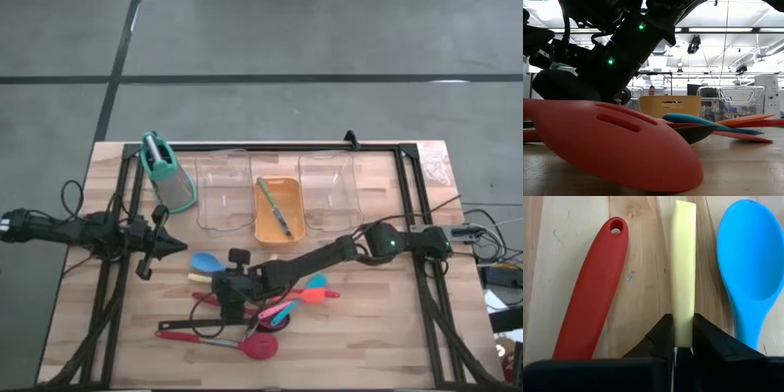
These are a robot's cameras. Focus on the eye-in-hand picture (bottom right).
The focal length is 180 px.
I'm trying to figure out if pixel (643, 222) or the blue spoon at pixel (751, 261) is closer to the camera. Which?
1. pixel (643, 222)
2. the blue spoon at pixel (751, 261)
2
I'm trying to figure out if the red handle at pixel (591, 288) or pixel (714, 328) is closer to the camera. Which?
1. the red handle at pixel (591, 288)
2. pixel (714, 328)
2
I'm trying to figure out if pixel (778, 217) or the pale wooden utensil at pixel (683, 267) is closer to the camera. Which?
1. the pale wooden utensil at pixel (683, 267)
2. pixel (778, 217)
1
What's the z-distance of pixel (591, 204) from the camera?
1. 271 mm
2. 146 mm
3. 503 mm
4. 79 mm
2
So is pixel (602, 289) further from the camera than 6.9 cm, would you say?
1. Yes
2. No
1
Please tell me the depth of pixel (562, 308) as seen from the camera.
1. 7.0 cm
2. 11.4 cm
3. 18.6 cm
2
